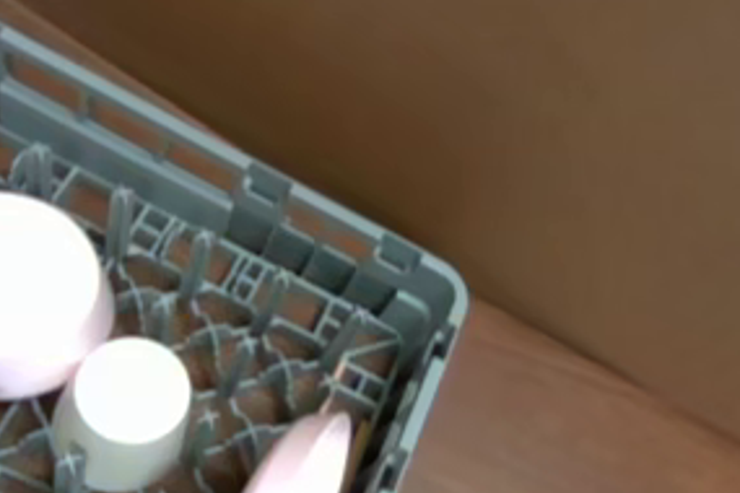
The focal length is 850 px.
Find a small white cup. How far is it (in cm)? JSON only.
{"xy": [125, 403], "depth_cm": 43.1}
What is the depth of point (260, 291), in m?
0.600
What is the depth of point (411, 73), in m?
0.500
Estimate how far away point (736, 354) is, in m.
0.635
